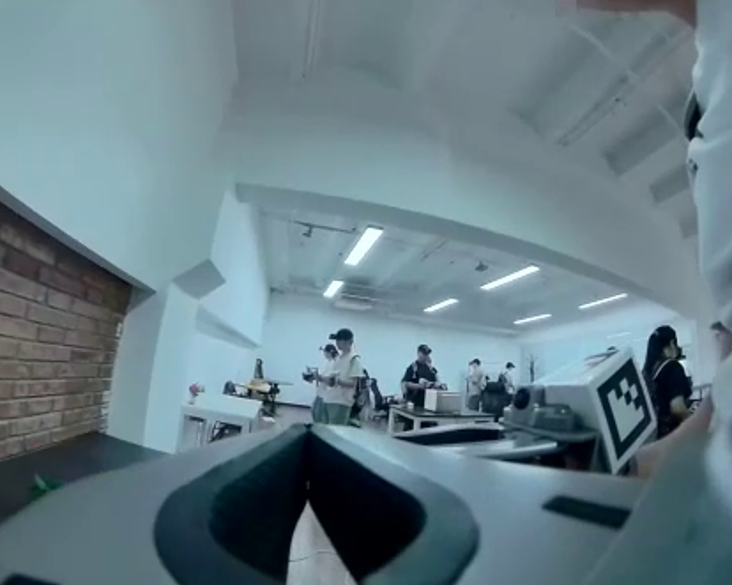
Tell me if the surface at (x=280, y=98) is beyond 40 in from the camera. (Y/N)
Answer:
Y
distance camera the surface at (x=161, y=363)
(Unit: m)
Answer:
0.950 m
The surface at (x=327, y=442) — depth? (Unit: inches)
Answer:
3.6 in
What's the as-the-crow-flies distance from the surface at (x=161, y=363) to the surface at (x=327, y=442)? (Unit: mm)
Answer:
1267 mm
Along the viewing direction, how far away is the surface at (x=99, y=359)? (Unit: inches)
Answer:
27.9 in
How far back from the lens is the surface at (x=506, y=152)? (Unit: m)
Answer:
2.057 m
